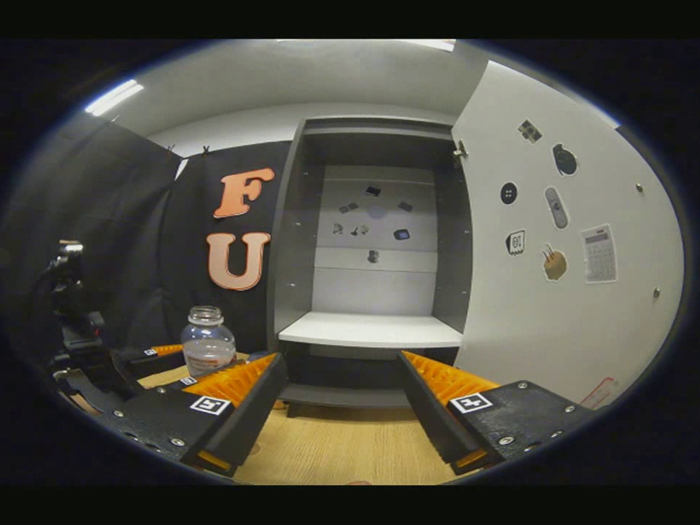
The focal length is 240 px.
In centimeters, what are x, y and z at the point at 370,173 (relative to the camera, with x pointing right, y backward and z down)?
(7.7, -77.0, -35.7)

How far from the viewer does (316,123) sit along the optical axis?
51.7 cm

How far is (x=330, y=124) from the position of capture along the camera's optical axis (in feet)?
1.694

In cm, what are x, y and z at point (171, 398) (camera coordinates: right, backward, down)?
(-7.2, -5.8, 6.3)

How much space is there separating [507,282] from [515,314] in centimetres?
5.6

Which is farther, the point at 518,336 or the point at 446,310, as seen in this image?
the point at 446,310

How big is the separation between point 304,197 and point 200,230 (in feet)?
2.605

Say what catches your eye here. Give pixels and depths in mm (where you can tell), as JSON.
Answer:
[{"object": "white shelf", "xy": [373, 329], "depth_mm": 520}, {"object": "dark stand", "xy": [78, 328]}, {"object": "cabinet", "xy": [373, 240], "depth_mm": 738}, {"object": "bottle", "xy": [208, 348]}, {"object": "black booth wall", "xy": [162, 240], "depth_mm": 1010}, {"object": "open door", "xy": [563, 255]}]

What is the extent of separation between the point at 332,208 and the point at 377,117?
1.223ft

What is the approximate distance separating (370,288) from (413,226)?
0.268m

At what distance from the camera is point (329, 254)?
744 mm

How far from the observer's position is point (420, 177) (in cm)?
75.5

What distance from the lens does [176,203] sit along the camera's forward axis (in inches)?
40.71

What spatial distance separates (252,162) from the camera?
1.039 metres

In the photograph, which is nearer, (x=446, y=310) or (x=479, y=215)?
(x=479, y=215)

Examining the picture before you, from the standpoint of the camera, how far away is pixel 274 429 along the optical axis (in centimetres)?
37.2

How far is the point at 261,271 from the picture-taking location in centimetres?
96.6

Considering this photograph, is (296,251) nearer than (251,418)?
No
